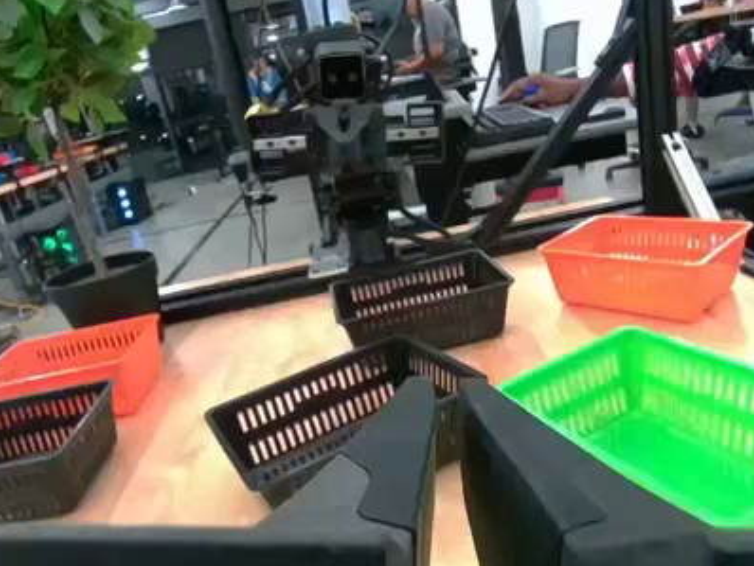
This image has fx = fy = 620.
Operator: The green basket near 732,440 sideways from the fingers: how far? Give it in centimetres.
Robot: Around 18.5 centimeters to the right.
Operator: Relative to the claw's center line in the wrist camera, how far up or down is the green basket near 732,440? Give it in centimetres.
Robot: The green basket near 732,440 is 13.3 centimeters down.
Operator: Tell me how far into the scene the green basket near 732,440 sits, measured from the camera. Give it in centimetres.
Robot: 34.5 centimeters or so.
